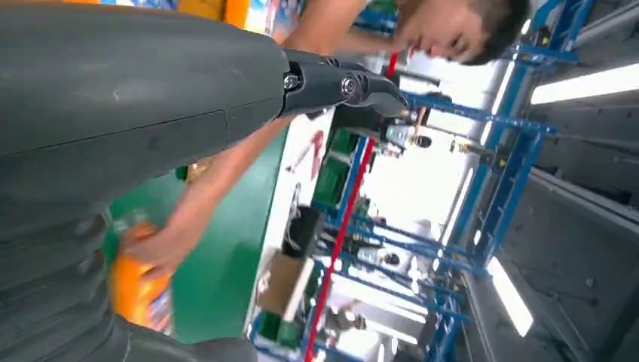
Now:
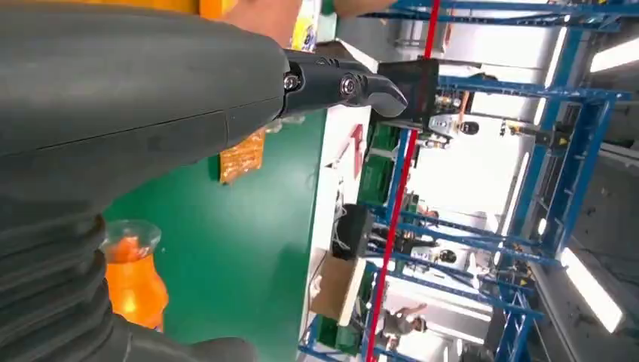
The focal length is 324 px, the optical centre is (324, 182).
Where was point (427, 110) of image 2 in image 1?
[385, 122]
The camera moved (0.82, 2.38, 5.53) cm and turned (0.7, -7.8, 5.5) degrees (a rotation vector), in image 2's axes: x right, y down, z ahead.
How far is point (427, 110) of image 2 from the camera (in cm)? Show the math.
In image 1: (385, 122)
Lens distortion: small
Corrected for the turn = (385, 122) rotated by (-0.7, 7.8, -5.5) degrees = (426, 116)
Parallax in y = 116 − 110 = 6 px, too small to triangulate
Estimated depth ≈ 178.5 cm
